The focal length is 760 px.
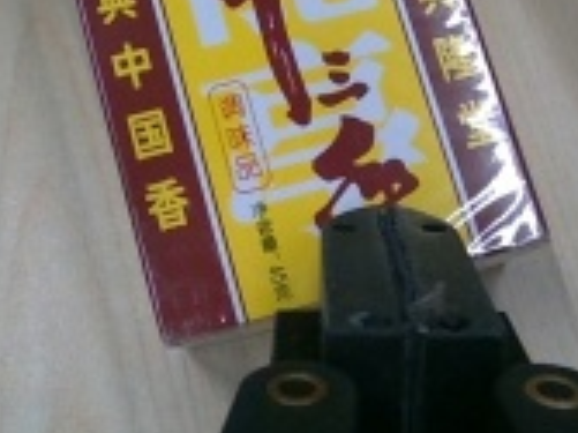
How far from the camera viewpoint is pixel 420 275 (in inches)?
3.03

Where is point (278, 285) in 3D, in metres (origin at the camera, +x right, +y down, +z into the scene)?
(-0.001, 0.009, 0.102)

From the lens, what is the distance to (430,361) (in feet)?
0.22

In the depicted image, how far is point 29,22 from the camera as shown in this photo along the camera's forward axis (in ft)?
0.51

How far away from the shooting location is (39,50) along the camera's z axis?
152mm

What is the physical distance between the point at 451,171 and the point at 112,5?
0.06 m

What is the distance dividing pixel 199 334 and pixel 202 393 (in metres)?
0.02

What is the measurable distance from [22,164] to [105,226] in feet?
0.07

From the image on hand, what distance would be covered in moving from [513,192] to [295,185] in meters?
0.03

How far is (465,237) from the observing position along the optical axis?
104mm

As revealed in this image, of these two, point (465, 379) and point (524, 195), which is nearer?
point (465, 379)

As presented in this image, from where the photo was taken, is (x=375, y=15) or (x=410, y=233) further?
(x=375, y=15)

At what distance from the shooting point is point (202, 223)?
106mm

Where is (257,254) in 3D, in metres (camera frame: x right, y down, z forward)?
(-0.004, 0.005, 0.106)

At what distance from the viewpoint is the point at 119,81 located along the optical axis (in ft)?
0.36

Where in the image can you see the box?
(268, 39)

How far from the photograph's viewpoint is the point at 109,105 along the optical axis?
0.11 m

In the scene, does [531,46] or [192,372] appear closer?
[192,372]
